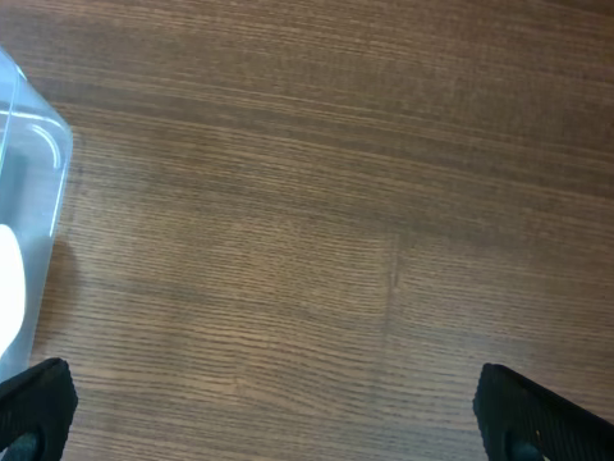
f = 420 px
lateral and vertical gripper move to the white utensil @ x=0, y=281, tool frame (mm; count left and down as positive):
[132, 34]
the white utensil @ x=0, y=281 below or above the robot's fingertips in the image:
above
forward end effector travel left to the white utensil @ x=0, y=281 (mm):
97
